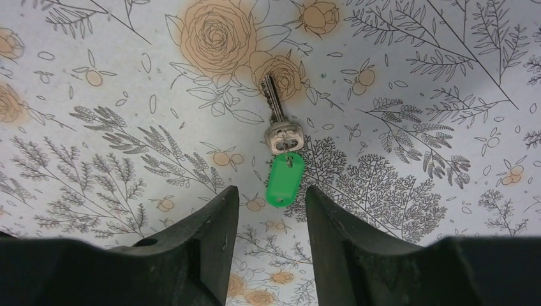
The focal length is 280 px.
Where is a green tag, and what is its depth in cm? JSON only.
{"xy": [286, 175], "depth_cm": 19.2}
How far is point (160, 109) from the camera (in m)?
0.17
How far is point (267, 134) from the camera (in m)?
0.18
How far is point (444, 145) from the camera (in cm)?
19.0
